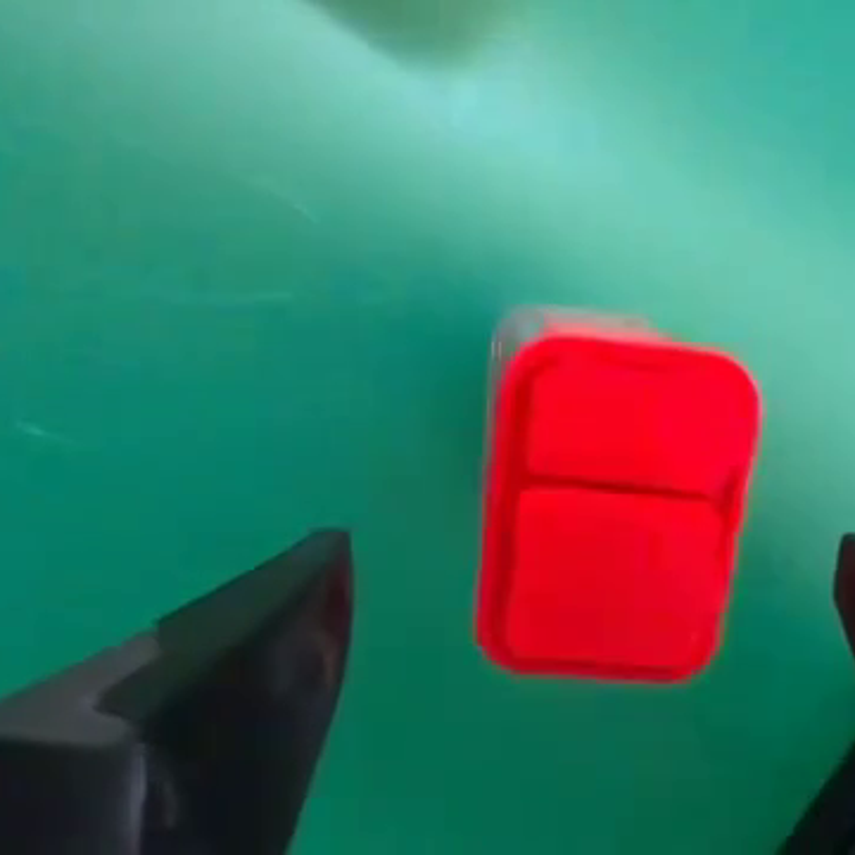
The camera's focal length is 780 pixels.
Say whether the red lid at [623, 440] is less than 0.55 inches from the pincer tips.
No

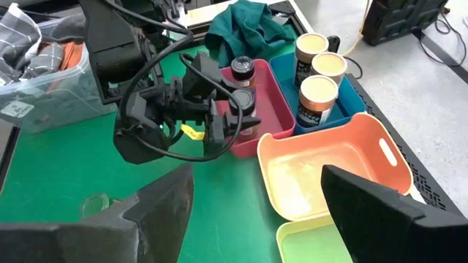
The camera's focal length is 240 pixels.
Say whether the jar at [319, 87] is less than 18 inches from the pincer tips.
Yes

